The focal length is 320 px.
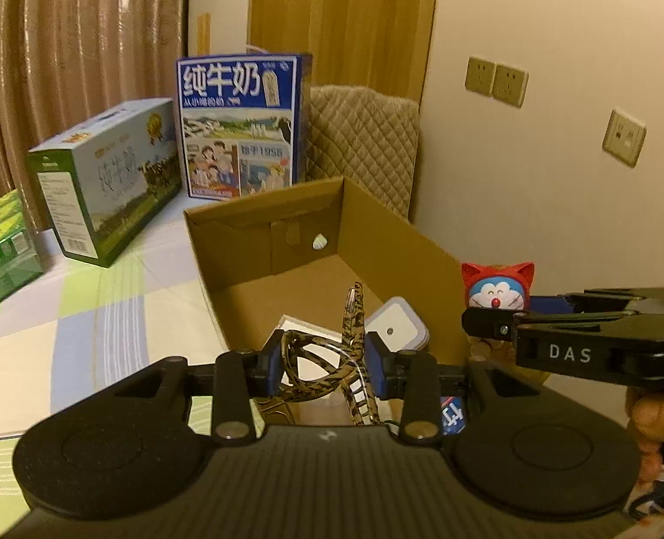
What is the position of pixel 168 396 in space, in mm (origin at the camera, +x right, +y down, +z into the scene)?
(-41, 33, 70)

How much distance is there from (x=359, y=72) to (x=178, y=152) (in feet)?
1.459

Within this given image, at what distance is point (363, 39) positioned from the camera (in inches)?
23.66

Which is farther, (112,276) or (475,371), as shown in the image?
(112,276)

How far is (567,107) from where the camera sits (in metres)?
0.474

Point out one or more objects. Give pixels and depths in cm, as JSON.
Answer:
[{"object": "green-and-white milk carton", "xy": [103, 179], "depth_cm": 37.0}, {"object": "open cardboard box", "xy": [258, 240], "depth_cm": 39.5}, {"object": "white square gadget", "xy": [394, 324], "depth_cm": 33.5}, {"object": "blue milk carton", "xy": [239, 123], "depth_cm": 48.7}, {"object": "checked tablecloth", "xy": [99, 313], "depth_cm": 35.3}]

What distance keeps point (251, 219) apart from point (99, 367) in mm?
261

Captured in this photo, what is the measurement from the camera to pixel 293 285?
0.434 meters

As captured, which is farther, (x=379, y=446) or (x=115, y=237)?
(x=115, y=237)

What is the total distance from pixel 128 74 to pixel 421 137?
113.2 centimetres

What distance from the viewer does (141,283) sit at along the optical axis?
40.5 centimetres

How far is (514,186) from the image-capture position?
0.660 meters

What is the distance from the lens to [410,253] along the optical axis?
344mm

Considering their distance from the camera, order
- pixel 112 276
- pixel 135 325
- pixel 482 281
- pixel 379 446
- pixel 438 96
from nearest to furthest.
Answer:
pixel 379 446, pixel 482 281, pixel 135 325, pixel 112 276, pixel 438 96

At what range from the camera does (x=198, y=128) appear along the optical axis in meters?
0.498

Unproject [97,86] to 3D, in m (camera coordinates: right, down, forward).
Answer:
(-0.947, -0.729, 0.880)

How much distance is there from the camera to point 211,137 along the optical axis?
0.507m

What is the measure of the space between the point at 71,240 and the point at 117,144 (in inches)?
6.79
